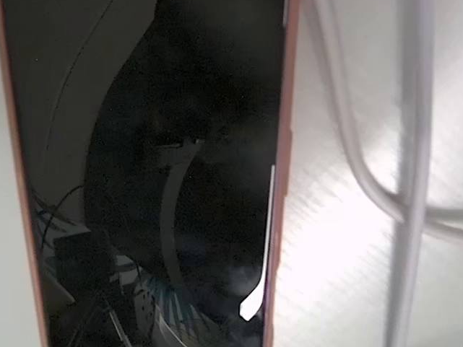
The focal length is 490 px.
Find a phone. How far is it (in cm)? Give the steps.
Location: (141, 167)
Endpoints: (15, 161), (284, 177)
Apparent size = sqrt((284 - 15)^2 + (177 - 161)^2) = 269 px
Actual size ≈ 7.8 cm
Distance from the camera = focal length * actual size / apparent size = 490 * 7.8 / 269 = 14.2 cm
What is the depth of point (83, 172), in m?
0.141
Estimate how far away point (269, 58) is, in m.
0.124
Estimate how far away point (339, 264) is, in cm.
14.9
